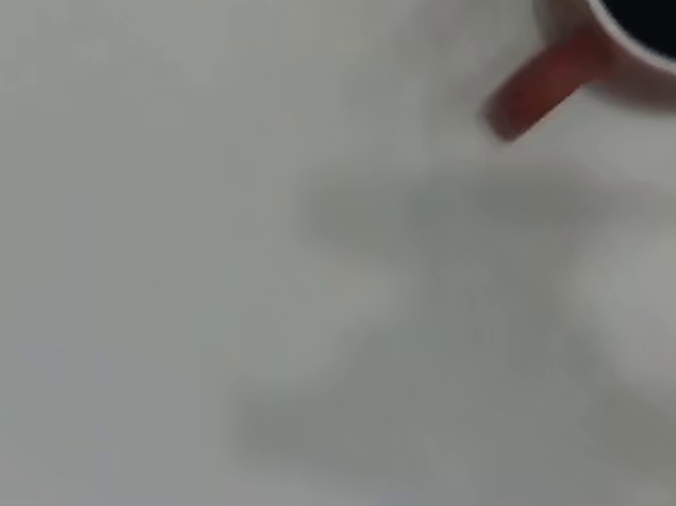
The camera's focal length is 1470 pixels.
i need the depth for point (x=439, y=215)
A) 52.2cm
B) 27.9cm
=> A
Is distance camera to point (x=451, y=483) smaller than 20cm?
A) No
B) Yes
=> A
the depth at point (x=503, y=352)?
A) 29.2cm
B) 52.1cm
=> B
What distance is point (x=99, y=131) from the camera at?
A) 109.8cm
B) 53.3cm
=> B
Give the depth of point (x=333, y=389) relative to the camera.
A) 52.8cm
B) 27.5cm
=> A
